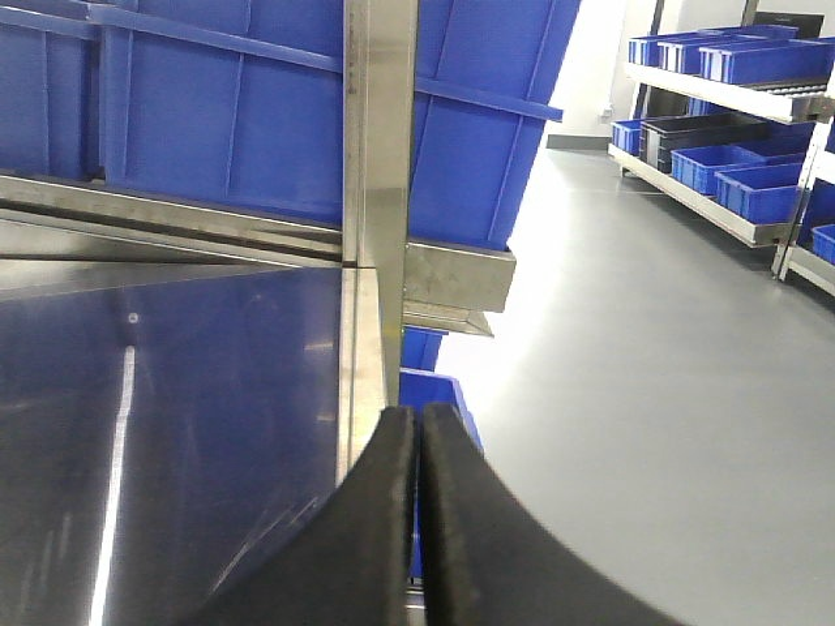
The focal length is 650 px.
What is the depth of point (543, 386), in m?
1.95
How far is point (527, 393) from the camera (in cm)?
191.7
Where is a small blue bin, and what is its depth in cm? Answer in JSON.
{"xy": [47, 42], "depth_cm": 63.2}
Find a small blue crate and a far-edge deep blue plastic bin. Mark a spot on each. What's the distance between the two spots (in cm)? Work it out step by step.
Small blue crate: at (761, 194), depth: about 287.9 cm
Far-edge deep blue plastic bin: at (422, 387), depth: about 123.8 cm
Offset in the image plane: about 162.0 cm
Depth offset = 287.9 - 123.8 = 164.1 cm
Straight-line distance = sqrt(offset in the image plane^2 + depth offset^2) = sqrt(162.0^2 + 164.1^2) = 230.6 cm
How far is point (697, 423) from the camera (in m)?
1.83
